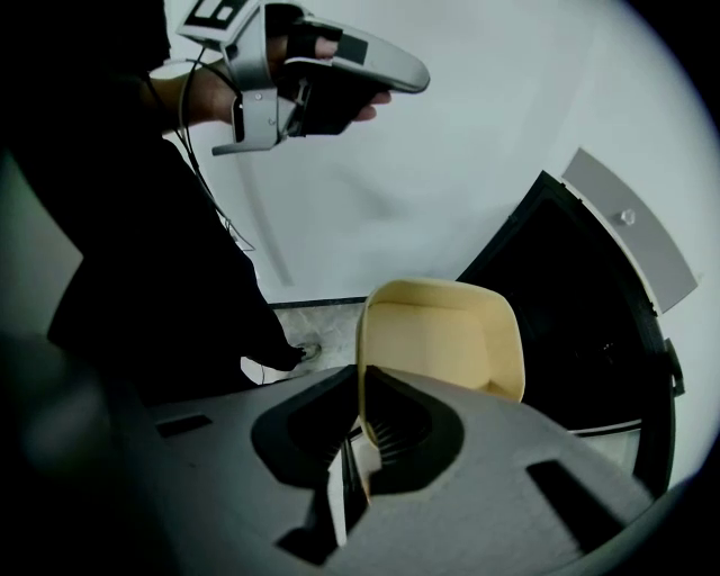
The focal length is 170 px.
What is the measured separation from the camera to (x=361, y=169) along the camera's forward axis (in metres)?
0.47

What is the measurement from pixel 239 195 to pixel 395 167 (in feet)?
1.68

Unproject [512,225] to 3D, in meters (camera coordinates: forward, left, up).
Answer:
(0.265, -0.305, 0.120)

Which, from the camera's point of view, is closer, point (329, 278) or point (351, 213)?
point (351, 213)

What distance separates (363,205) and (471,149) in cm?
43.0

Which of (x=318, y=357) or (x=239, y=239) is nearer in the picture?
(x=239, y=239)

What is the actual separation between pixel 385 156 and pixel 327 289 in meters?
0.75

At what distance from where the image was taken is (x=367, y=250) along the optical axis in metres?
0.78

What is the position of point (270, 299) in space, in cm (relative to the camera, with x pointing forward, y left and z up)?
(100.2, 57.4, -9.5)

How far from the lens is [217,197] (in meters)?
0.42

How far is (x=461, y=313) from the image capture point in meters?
0.16

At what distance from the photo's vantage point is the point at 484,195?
0.57 m

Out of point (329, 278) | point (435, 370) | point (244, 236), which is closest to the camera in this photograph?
point (435, 370)

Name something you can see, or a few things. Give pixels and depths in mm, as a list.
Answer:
- container (444, 338): 153 mm

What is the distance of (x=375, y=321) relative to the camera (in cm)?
14.8

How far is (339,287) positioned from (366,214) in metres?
0.51

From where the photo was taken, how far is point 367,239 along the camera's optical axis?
0.72 m

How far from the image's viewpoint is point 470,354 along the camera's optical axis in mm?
152
